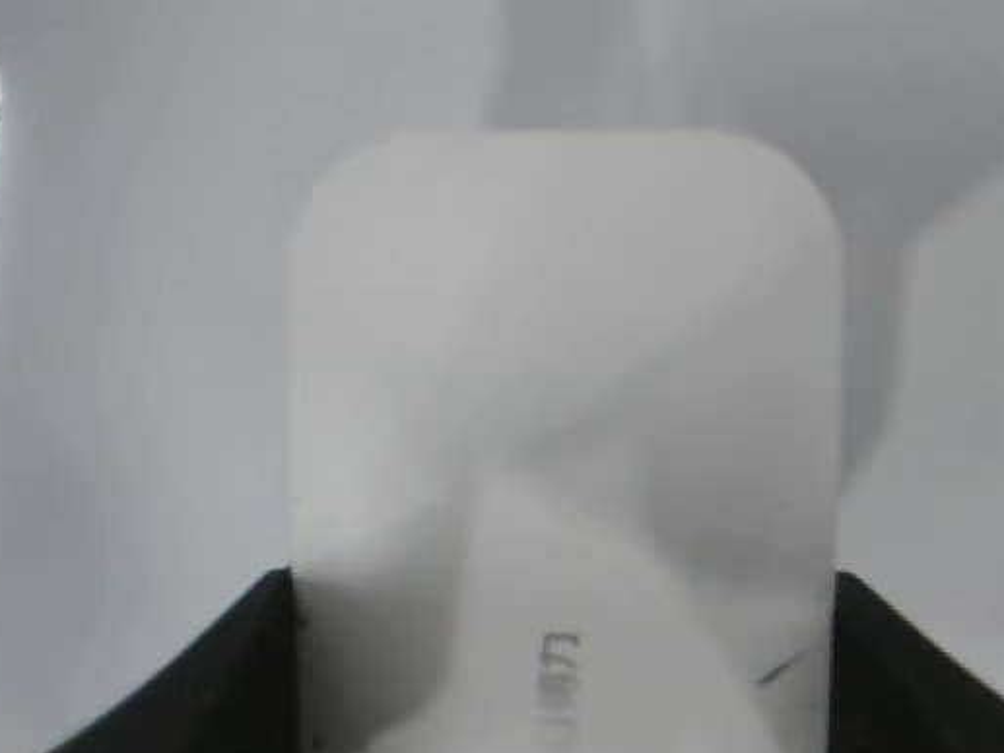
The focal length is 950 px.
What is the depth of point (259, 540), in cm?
19.7
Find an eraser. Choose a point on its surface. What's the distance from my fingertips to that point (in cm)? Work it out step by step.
Where the fingertips would meet: at (556, 629), depth ≈ 12.1 cm
Eraser: at (564, 389), depth ≈ 10.3 cm
Ahead = object depth - fingertip depth = 10.3 - 12.1 = -1.8 cm
Right of the fingertips ≈ 0.1 cm
Down from the fingertips ≈ -3.0 cm
Distance = sqrt(ahead^2 + right^2 + down^2) = sqrt((-1.8)^2 + 0.1^2 + (-3.0)^2) = 3.5 cm
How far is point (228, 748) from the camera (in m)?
0.086
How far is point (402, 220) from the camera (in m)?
0.101
